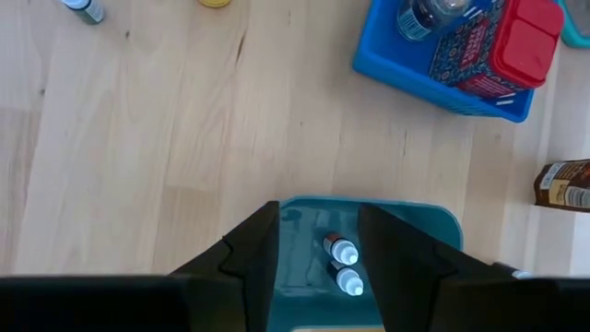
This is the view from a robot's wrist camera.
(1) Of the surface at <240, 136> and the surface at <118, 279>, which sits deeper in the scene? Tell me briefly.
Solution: The surface at <240, 136> is more distant.
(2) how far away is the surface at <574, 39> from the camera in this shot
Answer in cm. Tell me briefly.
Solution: The surface at <574, 39> sits about 31.5 cm away.
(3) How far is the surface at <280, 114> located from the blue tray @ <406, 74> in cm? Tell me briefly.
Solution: Looks like 10.5 cm.
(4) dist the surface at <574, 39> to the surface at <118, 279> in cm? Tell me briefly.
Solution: 44.8 cm or so.
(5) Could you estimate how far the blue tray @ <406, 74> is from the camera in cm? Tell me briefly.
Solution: Its depth is about 22.2 cm.
